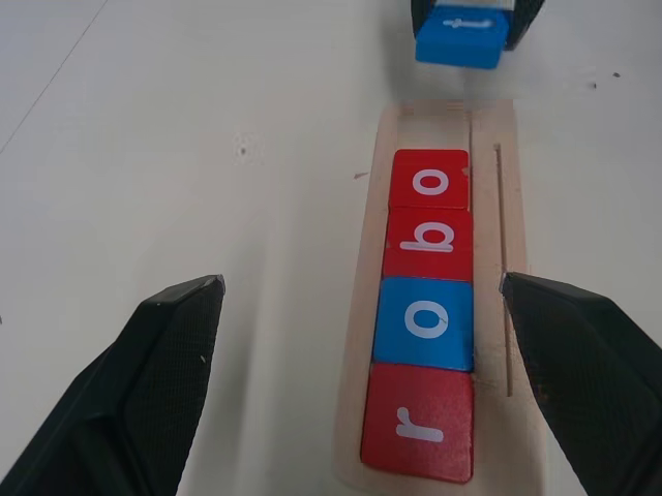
Q1. Depth reading at the point at (319, 221)?
(A) 0.178 metres (B) 0.344 metres
A1. (A)

Q2. Depth reading at the thin pale wooden tray at (492, 134)?
(A) 0.128 metres (B) 0.179 metres
A2. (B)

Q3. Depth reading at the point at (423, 422)?
(A) 0.208 metres (B) 0.121 metres
A3. (B)

Q4. Depth reading at the point at (190, 397)?
(A) 0.031 metres (B) 0.019 metres (C) 0.080 metres (D) 0.050 metres
A4. (C)

Q5. Depth reading at the point at (502, 238)?
(A) 0.262 metres (B) 0.453 metres (C) 0.152 metres
A5. (C)

Q6. Depth reading at the point at (350, 407)?
(A) 0.131 metres (B) 0.066 metres
A6. (A)

Q7. What is the distance between the camera and the point at (355, 216)?
(A) 0.122 metres (B) 0.176 metres (C) 0.058 metres (D) 0.084 metres
A7. (B)

Q8. How much is the distance from the point at (502, 238) to the thin pale wooden tray at (492, 134)?
(A) 0.055 metres (B) 0.096 metres
A8. (A)

